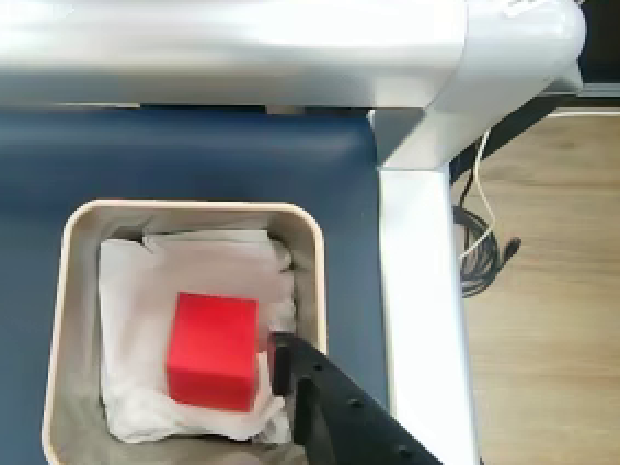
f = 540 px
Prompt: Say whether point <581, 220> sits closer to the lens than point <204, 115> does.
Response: no

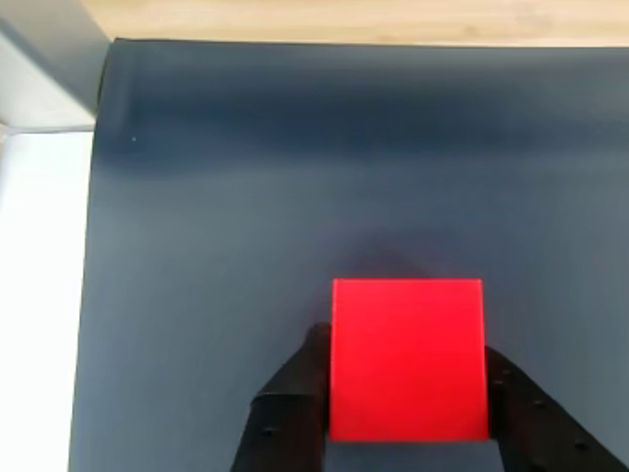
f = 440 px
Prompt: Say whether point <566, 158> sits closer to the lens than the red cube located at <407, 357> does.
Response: no

